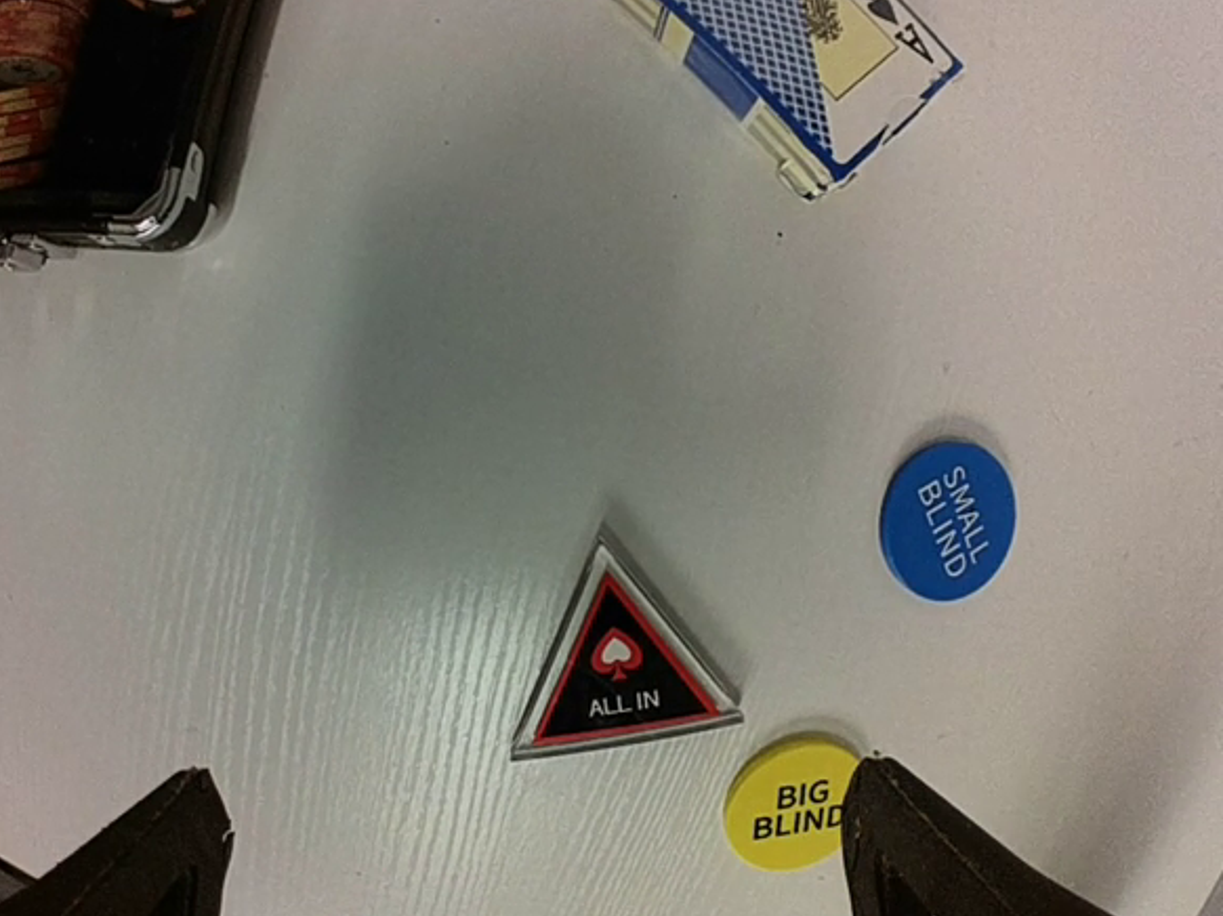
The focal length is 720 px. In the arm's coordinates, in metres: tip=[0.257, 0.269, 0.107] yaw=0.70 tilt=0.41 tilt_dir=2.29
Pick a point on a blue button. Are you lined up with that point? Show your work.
Blue button: pixel (946, 519)
Spot straight below the gripper: (534, 613)
Gap right in the picture ≈ 0.127 m
Gap up in the picture ≈ 0.024 m
Picture right, in the arm's axes = (cos(yaw), sin(yaw)) = (cos(0.70), sin(0.70)) = (0.765, 0.644)
Picture up, in the arm's axes = (-sin(yaw), cos(yaw)) = (-0.644, 0.765)
Move = gap right × picture right + gap up × picture up = 0.127 × (0.765, 0.644) + 0.024 × (-0.644, 0.765) = (0.082, 0.100) m
Target = tip + move = (0.257, 0.269) + (0.082, 0.100) = (0.339, 0.369) m
Length of the move = √(0.082² + 0.100²) = 0.129 m
Lined up (within 0.02 m)? 0.129 ≥ 0.02, so no
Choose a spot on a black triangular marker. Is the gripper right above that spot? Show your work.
Black triangular marker: pixel (625, 673)
Spot straight below the gripper: (534, 613)
Gap right in the picture ≈ 0.026 m
Gap up in the picture ≈ -0.016 m
Picture right, in the arm's axes = (cos(yaw), sin(yaw)) = (cos(0.70), sin(0.70)) = (0.765, 0.644)
Picture up, in the arm's axes = (-sin(yaw), cos(yaw)) = (-0.644, 0.765)
Move = gap right × picture right + gap up × picture up = 0.026 × (0.765, 0.644) + (-0.016) × (-0.644, 0.765) = (0.030, 0.005) m
Target = tip + move = (0.257, 0.269) + (0.030, 0.005) = (0.287, 0.274) m
Length of the move = √(0.030² + 0.005²) = 0.030 m
Lined up (within 0.02 m)? 0.030 ≥ 0.02, so no
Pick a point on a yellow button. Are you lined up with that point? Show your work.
Yellow button: pixel (797, 799)
Spot straight below the gripper: (534, 613)
Gap right in the picture ≈ 0.083 m
Gap up in the picture ≈ -0.066 m
Picture right, in the arm's axes = (cos(yaw), sin(yaw)) = (cos(0.70), sin(0.70)) = (0.765, 0.644)
Picture up, in the arm's axes = (-sin(yaw), cos(yaw)) = (-0.644, 0.765)
Move = gap right × picture right + gap up × picture up = 0.083 × (0.765, 0.644) + (-0.066) × (-0.644, 0.765) = (0.106, 0.003) m
Target = tip + move = (0.257, 0.269) + (0.106, 0.003) = (0.363, 0.272) m
Length of the move = √(0.106² + 0.003²) = 0.106 m
Lined up (within 0.02 m)? 0.106 ≥ 0.02, so no
